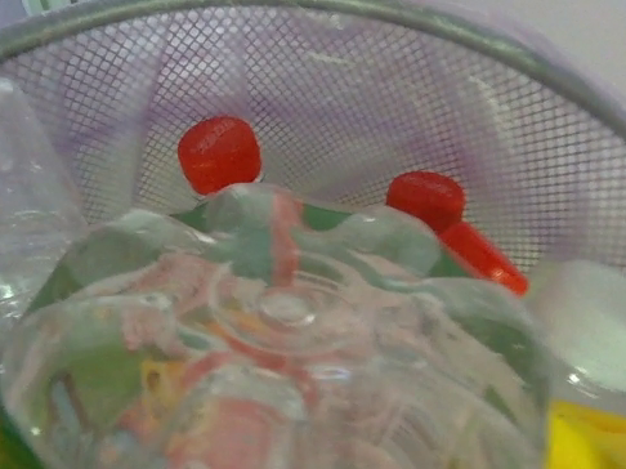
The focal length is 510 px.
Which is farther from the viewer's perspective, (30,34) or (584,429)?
(30,34)

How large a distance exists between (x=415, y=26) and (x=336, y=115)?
0.048 m

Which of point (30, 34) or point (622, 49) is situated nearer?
point (30, 34)

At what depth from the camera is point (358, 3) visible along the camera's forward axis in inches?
6.71

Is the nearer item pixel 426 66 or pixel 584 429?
pixel 584 429

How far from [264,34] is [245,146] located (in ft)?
0.169

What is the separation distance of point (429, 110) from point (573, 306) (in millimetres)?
88

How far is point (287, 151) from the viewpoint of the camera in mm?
226

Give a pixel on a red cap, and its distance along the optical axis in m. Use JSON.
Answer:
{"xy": [219, 153], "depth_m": 0.211}

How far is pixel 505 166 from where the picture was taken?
0.196 metres

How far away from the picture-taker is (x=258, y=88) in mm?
193

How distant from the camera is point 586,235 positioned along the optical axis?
0.601 ft

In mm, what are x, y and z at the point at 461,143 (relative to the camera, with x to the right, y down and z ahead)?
(58, -35, 200)

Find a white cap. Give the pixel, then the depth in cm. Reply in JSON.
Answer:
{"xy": [615, 326], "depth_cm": 14.9}

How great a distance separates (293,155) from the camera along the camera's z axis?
9.03 inches

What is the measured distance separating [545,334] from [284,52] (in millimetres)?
128

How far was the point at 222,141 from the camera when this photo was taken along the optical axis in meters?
0.207

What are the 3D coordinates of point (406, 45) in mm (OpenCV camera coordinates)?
(33, -67, 181)

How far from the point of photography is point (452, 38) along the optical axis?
0.177 m
